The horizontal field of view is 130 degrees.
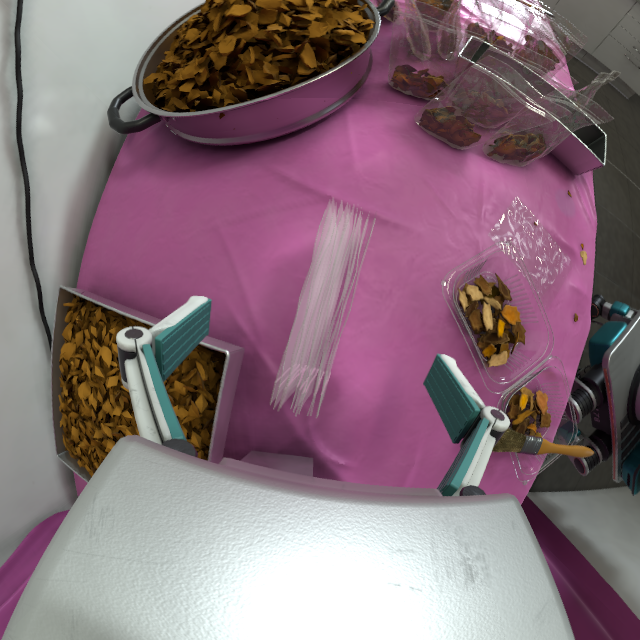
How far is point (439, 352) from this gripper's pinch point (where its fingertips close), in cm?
15.3

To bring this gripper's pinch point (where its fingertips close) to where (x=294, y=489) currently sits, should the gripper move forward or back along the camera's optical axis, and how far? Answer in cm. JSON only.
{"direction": "back", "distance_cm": 12.6}

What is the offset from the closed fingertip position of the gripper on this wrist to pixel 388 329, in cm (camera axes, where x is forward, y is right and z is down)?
(9.8, 6.4, -0.6)

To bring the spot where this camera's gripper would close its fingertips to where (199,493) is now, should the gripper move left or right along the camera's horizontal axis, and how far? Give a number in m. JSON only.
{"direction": "left", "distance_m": 0.023}

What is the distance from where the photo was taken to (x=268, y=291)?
280mm

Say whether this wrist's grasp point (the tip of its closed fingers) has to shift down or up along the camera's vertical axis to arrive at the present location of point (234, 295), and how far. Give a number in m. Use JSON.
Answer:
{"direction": "up", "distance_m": 0.040}

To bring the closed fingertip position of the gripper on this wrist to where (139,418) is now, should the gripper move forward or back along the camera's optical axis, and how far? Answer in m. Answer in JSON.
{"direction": "back", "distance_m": 0.097}

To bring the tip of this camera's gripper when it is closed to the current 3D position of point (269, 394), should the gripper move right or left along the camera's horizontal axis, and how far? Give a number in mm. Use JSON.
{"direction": "left", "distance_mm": 54}

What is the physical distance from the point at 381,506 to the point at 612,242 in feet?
5.98

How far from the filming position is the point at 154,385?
3.28 inches

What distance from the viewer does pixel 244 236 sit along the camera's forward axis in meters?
0.28

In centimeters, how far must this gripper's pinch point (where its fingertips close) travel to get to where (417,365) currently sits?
13.9

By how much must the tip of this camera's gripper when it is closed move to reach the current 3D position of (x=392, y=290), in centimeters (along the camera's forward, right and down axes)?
(9.7, 6.8, -4.4)

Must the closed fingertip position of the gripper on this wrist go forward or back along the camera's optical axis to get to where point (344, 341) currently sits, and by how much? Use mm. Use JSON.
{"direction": "forward", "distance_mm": 103}

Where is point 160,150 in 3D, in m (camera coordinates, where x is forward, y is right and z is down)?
(0.292, -0.215, -0.229)

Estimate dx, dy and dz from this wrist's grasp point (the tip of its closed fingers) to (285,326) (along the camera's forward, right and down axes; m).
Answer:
(0.107, -0.037, -0.008)

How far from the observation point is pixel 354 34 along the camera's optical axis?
0.17 m

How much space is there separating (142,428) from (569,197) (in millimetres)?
466

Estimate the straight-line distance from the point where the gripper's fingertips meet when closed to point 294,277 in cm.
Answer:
12.4

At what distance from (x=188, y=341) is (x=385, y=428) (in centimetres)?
21.6
